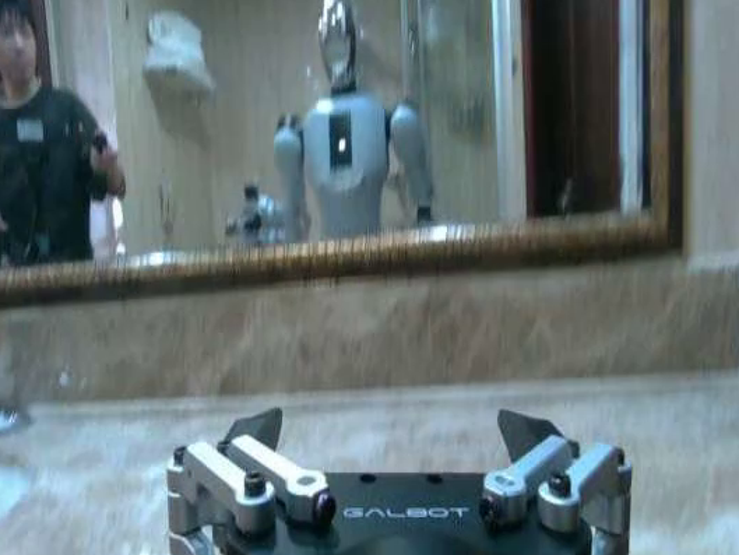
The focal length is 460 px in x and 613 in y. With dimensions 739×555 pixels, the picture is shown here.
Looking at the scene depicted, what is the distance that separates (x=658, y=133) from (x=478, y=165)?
2059mm

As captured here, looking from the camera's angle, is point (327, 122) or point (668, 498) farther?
point (327, 122)

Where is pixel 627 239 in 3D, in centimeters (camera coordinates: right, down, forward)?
(35.3, -3.9, 62.0)

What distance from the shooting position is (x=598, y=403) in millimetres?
583

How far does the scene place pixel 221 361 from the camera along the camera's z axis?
2.298 ft

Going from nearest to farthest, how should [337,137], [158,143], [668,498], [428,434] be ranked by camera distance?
[668,498]
[428,434]
[337,137]
[158,143]

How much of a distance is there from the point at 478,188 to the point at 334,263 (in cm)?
209.2

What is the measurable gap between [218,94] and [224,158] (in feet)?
0.969

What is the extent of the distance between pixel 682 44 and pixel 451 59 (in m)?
2.132

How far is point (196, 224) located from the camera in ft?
8.796

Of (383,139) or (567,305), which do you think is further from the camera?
(383,139)

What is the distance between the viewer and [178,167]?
8.620ft

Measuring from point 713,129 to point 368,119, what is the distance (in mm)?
962

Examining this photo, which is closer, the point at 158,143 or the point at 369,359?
the point at 369,359

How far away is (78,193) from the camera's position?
1.605m

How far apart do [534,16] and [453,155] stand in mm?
1069

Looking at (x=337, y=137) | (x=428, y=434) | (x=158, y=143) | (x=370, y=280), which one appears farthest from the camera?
(x=158, y=143)

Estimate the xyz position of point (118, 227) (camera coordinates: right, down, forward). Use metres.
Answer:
(-1.162, -0.175, 2.085)

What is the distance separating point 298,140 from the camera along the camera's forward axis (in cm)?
153.2

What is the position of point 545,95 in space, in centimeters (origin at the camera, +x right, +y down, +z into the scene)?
(61.5, -47.8, 158.6)

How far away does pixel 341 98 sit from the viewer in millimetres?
1434

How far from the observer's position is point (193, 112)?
2710mm

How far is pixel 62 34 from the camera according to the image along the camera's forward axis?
7.175 feet
